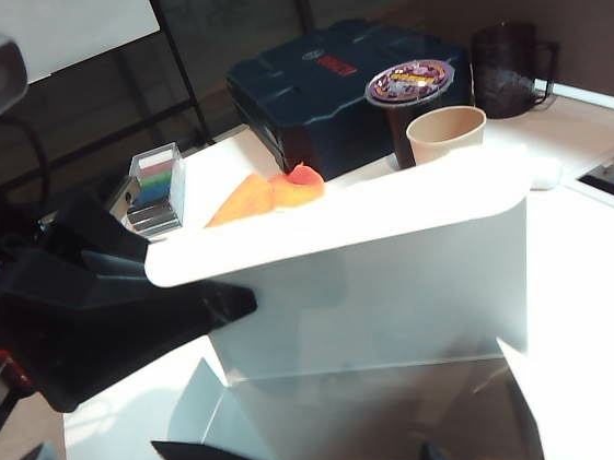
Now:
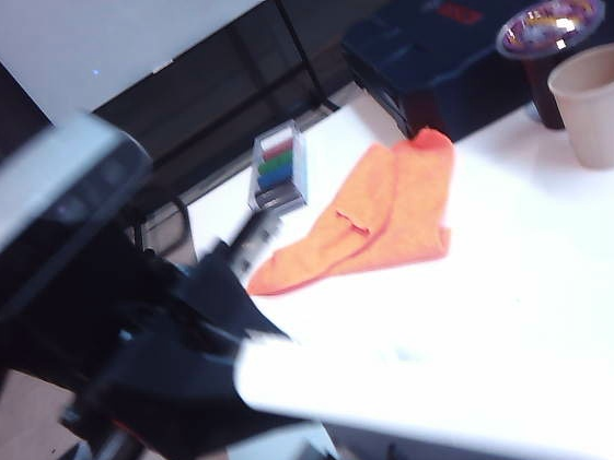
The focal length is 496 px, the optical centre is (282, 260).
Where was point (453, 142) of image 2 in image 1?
[325, 181]
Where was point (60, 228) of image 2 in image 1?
moved
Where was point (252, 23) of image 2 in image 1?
[141, 53]
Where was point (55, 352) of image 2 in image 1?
moved
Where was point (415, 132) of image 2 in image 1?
[291, 167]
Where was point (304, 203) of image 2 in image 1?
[180, 225]
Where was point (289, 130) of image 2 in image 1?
[170, 152]
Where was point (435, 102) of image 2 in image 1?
[310, 139]
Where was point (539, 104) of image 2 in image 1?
[398, 151]
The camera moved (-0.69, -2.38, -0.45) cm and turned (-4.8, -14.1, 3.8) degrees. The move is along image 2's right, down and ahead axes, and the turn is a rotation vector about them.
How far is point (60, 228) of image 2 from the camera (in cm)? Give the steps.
Same point in image 1: it moved, so can't triangulate
Depth by eye ~ 15.4 cm
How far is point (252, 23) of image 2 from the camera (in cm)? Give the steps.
Same point in image 1: (141, 53)
Lens distortion: small
Without the rotation = (141, 53) rotated by (4.8, 14.1, -3.8) degrees = (249, 18)
Parallax in y = 18 - 23 = -5 px, too small to triangulate
Depth by eye ~ 249.6 cm
